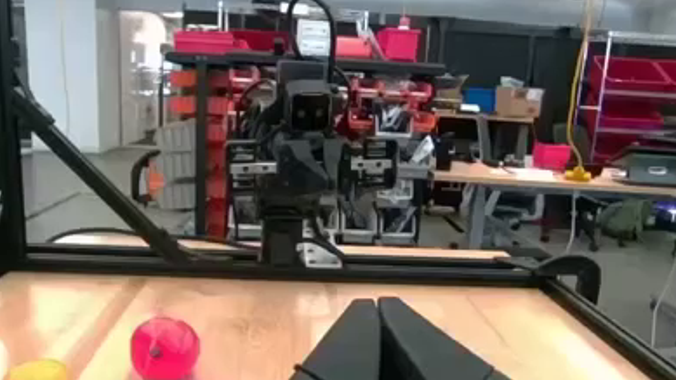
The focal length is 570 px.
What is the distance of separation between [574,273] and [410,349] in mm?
765

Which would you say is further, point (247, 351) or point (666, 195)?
point (666, 195)

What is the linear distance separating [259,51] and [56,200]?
195.5cm

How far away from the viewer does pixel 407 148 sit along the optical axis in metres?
2.261

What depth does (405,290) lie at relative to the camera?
2.407 feet

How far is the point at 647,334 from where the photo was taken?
253.0cm

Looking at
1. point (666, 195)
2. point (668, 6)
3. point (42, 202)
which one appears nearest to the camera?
point (666, 195)

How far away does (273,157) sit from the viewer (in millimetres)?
584

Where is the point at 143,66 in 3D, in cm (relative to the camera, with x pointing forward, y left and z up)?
(501.8, 174.8, 109.5)

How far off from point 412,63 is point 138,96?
11.526 ft

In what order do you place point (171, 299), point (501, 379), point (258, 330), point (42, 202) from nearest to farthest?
point (501, 379)
point (258, 330)
point (171, 299)
point (42, 202)

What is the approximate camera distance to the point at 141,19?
4958mm

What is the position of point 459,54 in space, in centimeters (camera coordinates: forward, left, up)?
(418.0, -87.7, 97.8)

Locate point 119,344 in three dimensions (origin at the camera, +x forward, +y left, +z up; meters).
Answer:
(0.535, 0.216, -0.152)

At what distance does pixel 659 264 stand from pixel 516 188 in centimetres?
195.5

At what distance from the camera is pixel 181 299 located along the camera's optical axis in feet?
2.168

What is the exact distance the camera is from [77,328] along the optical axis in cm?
56.2

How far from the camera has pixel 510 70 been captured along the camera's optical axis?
4.081 meters

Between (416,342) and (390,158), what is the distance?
0.538m

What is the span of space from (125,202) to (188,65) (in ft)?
6.428

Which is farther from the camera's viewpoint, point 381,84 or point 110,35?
point 110,35

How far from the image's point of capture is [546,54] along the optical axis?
13.006ft

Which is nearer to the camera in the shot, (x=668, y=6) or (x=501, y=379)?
(x=501, y=379)
